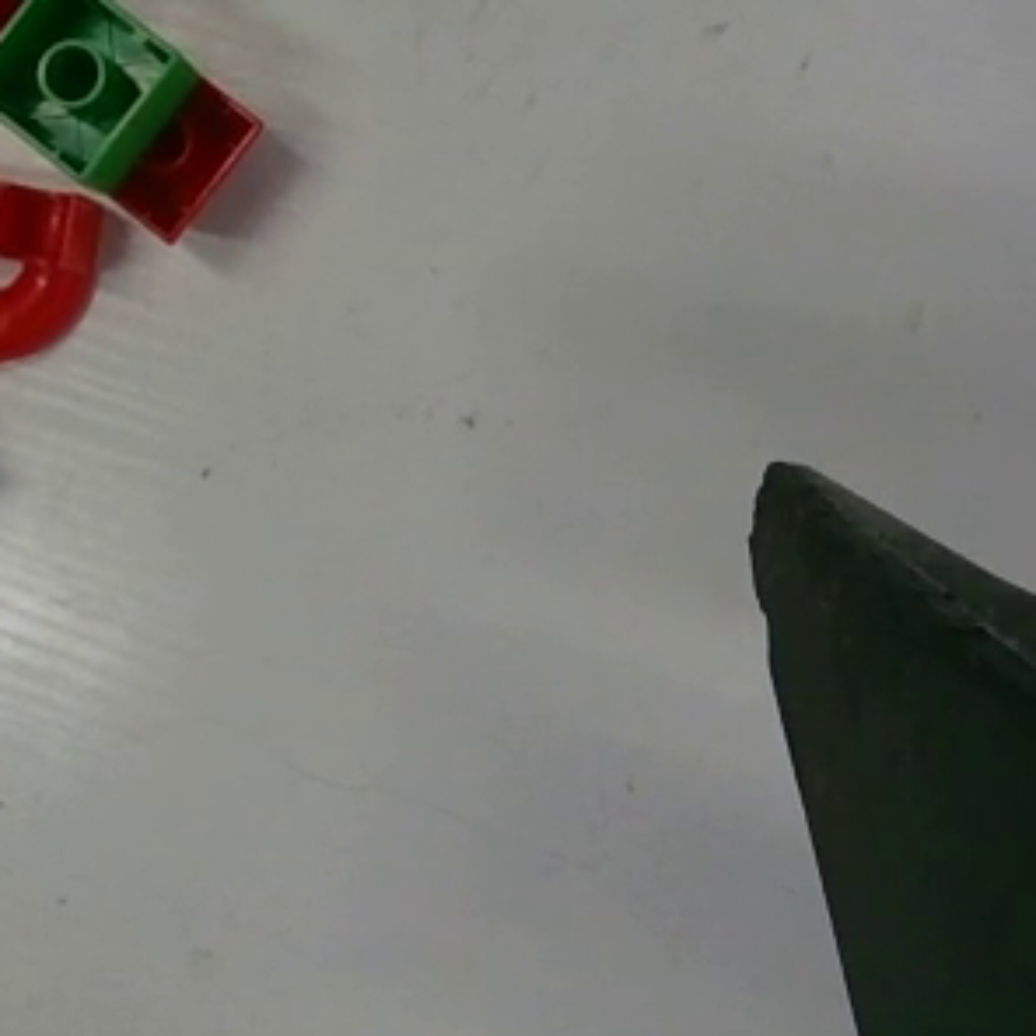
Prompt: Holding the camera still, in which sideways direction must the green brick at <78, 68> be moved to be centred in the image?
(A) right
(B) left
Response: A

Prompt: Is the 2 cm finger gap too small to fit the green brick at <78, 68>?
(A) No
(B) Yes
Response: B

